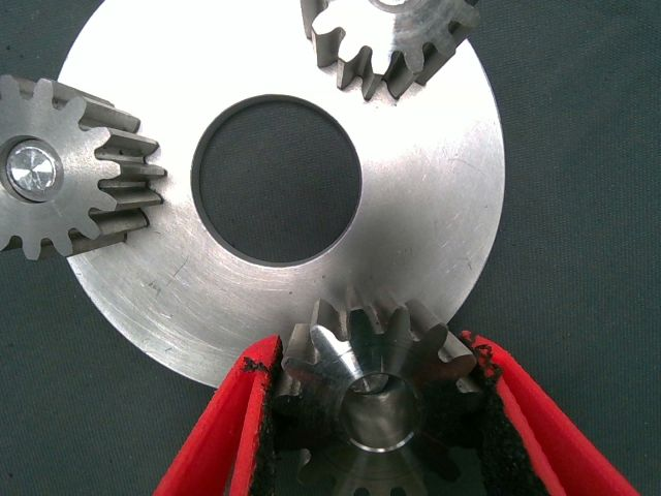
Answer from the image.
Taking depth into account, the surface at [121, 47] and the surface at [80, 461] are 13.9 centimetres apart.
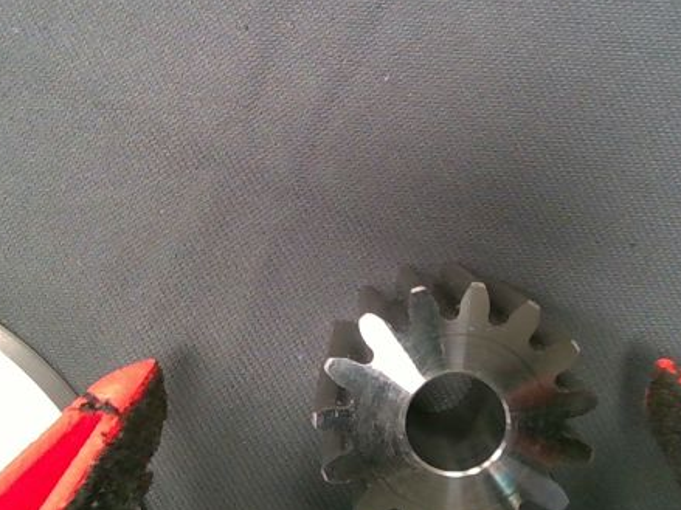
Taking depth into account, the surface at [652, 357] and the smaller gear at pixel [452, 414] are 4.1 centimetres apart.
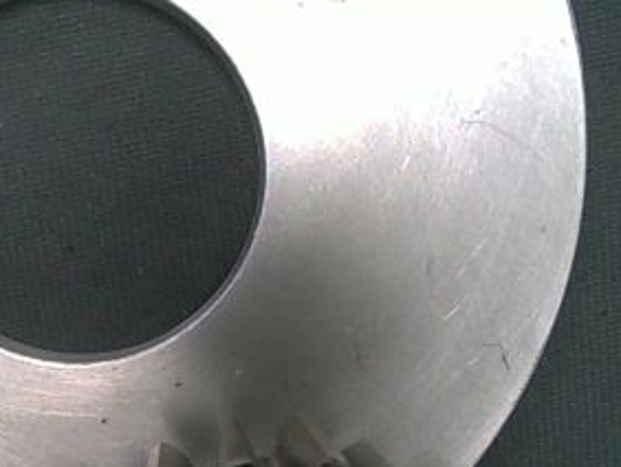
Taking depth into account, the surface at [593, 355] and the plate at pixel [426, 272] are 3.1 centimetres apart.
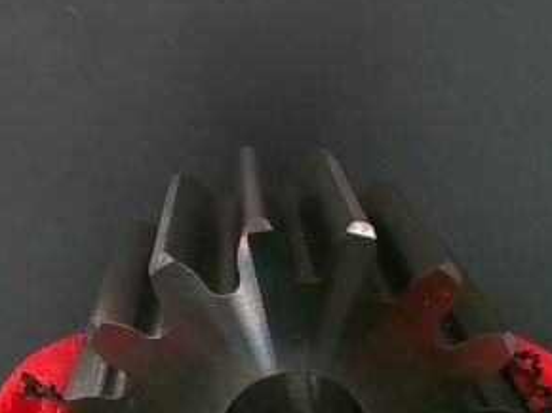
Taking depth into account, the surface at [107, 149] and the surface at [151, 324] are 9.7 centimetres apart.
